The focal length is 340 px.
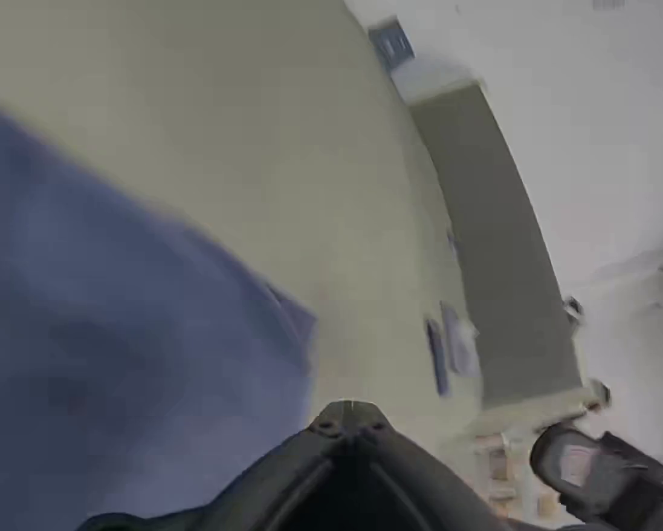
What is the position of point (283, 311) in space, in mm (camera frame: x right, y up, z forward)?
(-40, -39, 285)

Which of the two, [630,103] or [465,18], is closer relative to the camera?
[465,18]

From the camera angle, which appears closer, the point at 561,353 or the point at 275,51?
the point at 275,51

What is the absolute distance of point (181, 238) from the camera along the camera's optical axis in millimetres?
209

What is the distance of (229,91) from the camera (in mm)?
290

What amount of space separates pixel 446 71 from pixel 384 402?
1.257 meters

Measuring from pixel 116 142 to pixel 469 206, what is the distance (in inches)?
41.07

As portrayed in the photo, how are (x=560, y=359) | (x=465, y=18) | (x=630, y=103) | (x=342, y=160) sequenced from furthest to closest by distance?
(x=630, y=103), (x=465, y=18), (x=560, y=359), (x=342, y=160)

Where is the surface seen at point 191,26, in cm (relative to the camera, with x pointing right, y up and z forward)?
(-13.4, 21.9, 25.2)

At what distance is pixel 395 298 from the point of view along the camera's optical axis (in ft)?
1.747

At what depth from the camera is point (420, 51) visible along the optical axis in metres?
1.080

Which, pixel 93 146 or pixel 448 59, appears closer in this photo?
pixel 93 146

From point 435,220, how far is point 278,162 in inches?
27.49

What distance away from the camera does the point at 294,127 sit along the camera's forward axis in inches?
15.33

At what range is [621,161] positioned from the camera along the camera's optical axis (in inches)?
59.53

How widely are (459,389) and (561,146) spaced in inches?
59.69

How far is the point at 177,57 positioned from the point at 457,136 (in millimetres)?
1132

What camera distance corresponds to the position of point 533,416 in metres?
0.767

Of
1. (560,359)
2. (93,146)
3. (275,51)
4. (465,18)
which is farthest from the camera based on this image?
(465,18)

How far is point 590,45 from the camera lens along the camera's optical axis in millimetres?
935

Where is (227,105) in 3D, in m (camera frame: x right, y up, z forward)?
(-0.097, 0.145, 0.283)

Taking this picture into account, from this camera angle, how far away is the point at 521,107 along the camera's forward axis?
129.4 centimetres

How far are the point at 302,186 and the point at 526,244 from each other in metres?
0.818
